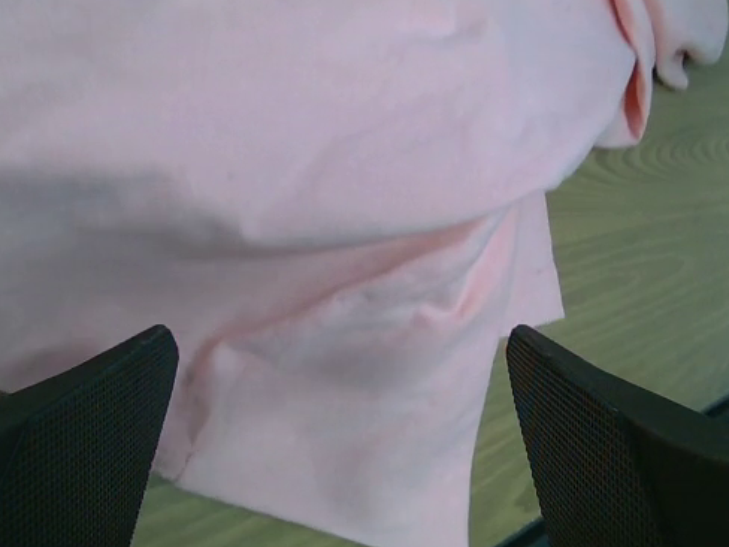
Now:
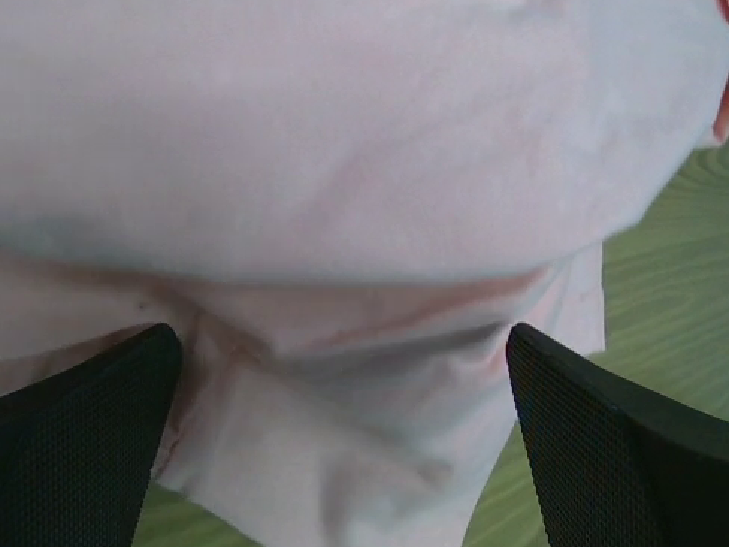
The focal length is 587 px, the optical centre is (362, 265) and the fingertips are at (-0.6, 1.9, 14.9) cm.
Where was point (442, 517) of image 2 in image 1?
[447, 461]
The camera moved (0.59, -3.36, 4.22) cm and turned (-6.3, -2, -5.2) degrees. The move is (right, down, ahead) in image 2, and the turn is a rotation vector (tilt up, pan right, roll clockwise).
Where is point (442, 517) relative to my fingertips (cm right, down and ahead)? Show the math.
In image 1: (447, 461)
Lens distortion: small
Without the rotation = (447, 461) rotated by (6.3, 2, 5.2) degrees = (450, 400)
Shift in y = 400 - 517 = -117 px
Pixels from centre = 400 - 265 = 135 px
Depth = (focal length * move down - pixels from centre * move ahead) / shift = (587 * (-3.36) - 135 * 4.22) / (-117) = (-1972.32 - 569.7) / (-117) = -2542.02 / (-117) = 21.7 cm
Right of the camera = (x - centre x) * depth / focal length = (442 - 362) * 21.7 / 587 = 3.0 cm
Down from the camera = (y - centre y) * depth / focal length = (517 - 265) * 21.7 / 587 = 9.3 cm
From the fingertips = (right, down, depth) - fingertips = (3.0, 9.3, 21.7) - (-0.6, 1.9, 14.9) = (3.6, 7.4, 6.8) cm
Between the fingers? no
